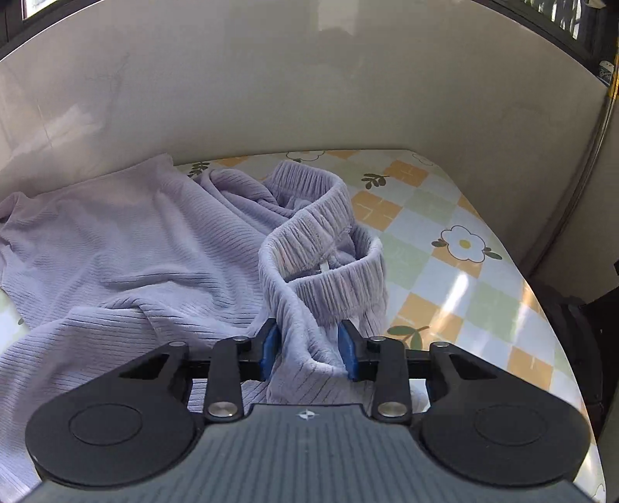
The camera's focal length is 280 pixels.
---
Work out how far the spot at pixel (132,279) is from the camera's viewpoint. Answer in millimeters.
209 mm
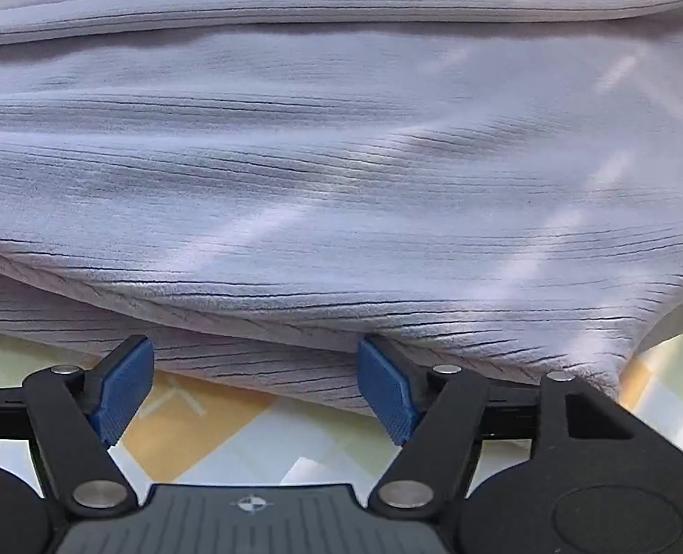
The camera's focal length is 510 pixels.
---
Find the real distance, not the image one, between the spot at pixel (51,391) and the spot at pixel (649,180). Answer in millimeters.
260 mm
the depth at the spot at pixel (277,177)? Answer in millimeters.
198 mm
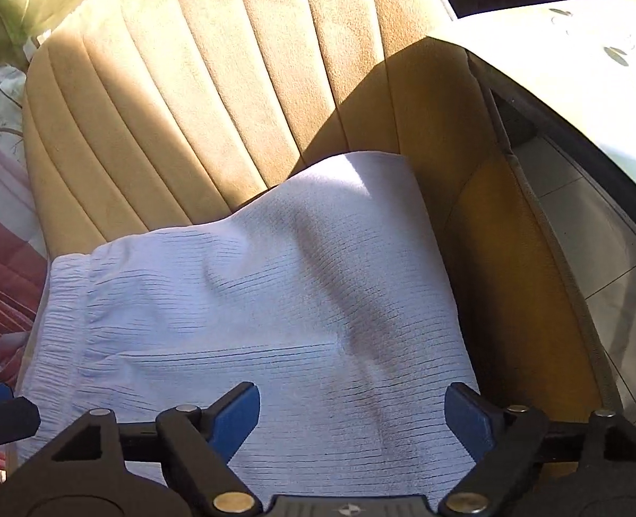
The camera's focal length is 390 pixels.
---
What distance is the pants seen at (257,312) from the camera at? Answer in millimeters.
259 mm
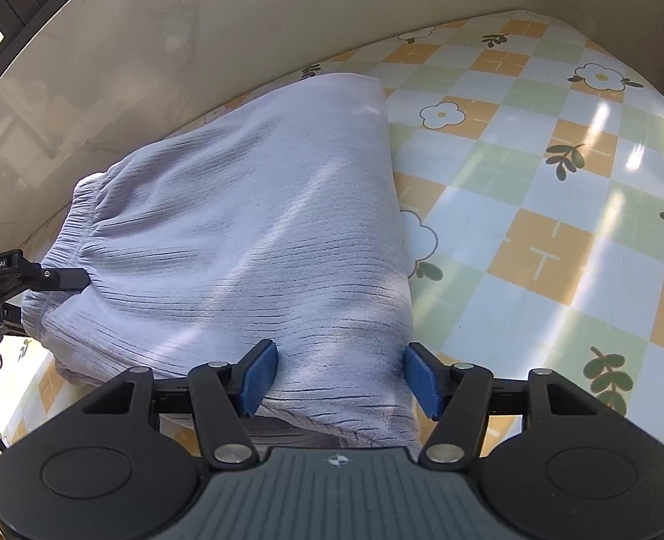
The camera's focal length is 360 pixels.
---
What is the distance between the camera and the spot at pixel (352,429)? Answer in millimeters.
113 mm
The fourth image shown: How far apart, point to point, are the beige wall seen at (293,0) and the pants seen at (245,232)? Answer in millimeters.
344 mm
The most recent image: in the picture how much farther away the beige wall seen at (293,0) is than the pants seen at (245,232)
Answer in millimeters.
163 mm
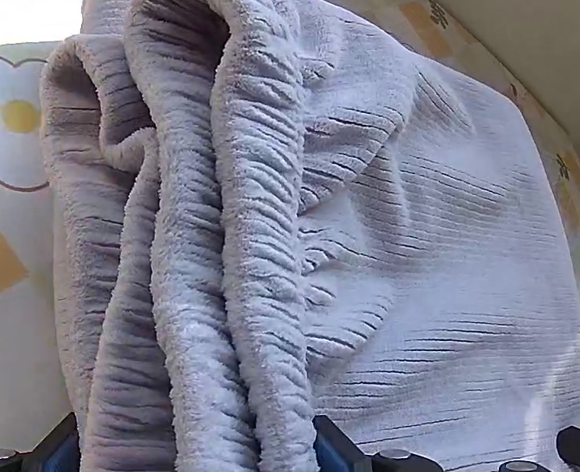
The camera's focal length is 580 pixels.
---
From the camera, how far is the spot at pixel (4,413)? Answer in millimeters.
140 mm
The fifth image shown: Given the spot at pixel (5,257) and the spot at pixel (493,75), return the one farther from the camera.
The spot at pixel (493,75)
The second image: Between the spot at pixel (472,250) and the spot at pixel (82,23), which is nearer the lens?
The spot at pixel (472,250)
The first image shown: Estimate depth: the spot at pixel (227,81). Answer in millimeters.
323 mm
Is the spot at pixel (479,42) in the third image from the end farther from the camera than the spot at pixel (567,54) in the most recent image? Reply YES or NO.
NO
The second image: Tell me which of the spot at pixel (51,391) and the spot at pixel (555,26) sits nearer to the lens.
The spot at pixel (51,391)
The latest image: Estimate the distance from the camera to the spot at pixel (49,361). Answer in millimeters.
155 mm
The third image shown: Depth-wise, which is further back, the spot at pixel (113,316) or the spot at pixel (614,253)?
The spot at pixel (614,253)
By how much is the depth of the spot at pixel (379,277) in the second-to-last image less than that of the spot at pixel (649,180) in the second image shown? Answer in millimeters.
83 mm
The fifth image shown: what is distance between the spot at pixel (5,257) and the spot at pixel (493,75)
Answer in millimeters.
522 mm
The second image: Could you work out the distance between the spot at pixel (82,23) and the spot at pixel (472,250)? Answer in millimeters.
230 mm
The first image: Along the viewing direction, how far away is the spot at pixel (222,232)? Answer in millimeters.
240 mm
